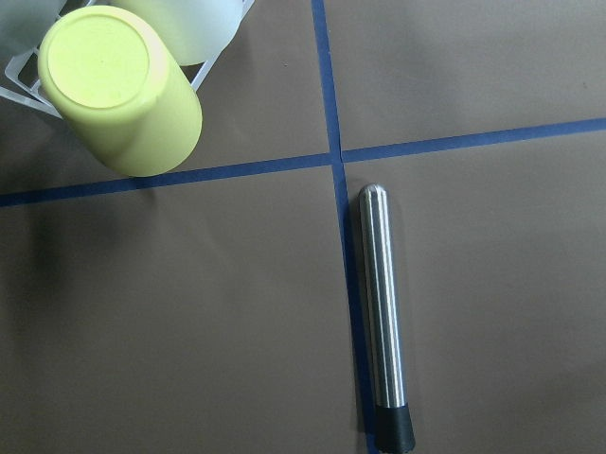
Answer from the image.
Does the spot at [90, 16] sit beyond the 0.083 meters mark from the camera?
Yes.
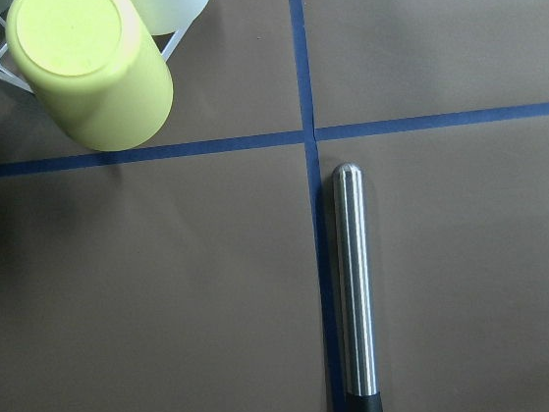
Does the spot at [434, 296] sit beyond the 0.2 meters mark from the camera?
Yes.
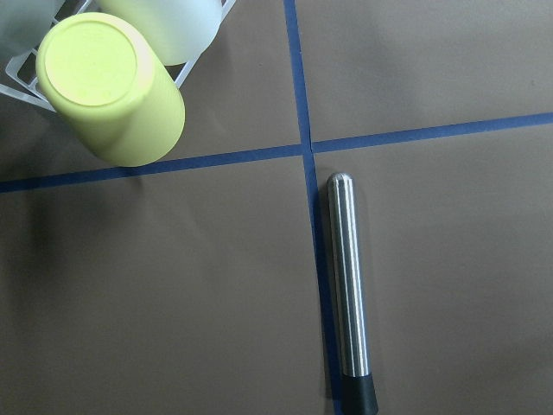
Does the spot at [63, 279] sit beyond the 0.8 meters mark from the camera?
No.
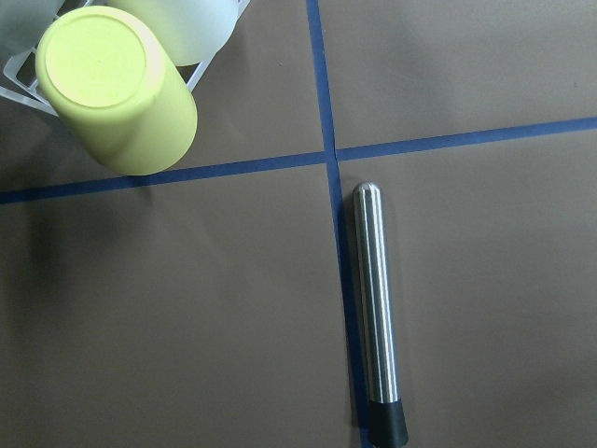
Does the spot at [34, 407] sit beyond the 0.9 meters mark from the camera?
No.
